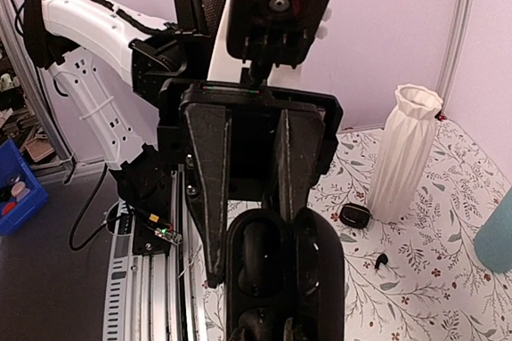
- need to line the fingers up with the white vase located at x=410, y=128, which way, left or right?
- Right.
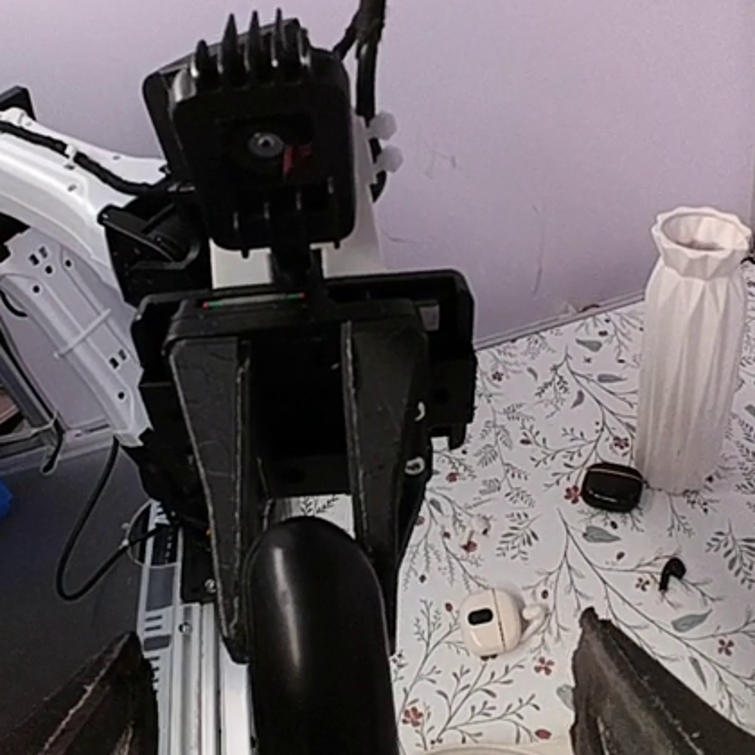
- need to line the fingers up with the white vase located at x=698, y=293, which way, left or right?
- Right.
